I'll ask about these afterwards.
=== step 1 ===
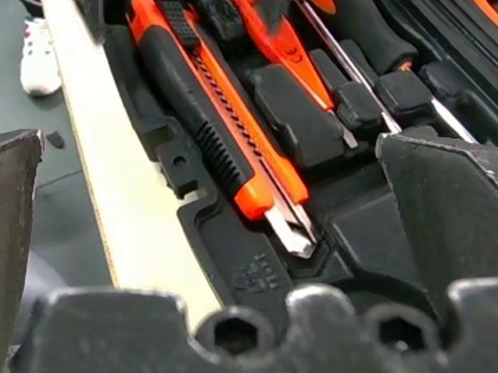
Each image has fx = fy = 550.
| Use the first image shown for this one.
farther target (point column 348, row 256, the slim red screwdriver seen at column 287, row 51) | The slim red screwdriver seen at column 287, row 51. |
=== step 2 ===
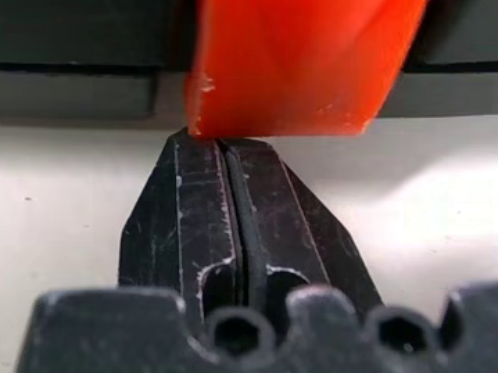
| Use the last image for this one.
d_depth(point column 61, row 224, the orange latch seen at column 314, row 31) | 39 millimetres. |
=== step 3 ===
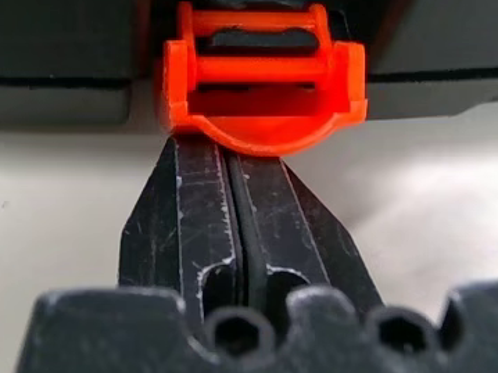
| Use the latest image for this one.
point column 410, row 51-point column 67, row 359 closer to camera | Point column 67, row 359. |
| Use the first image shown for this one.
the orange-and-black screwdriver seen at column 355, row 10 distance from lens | 254 millimetres. |
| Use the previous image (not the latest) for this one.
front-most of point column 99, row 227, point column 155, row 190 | Point column 155, row 190. |
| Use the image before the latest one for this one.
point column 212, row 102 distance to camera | 73 millimetres. |
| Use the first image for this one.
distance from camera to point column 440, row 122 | 234 millimetres. |
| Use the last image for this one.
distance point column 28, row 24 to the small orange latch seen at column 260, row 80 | 32 millimetres. |
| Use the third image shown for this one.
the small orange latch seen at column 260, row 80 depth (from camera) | 77 millimetres. |
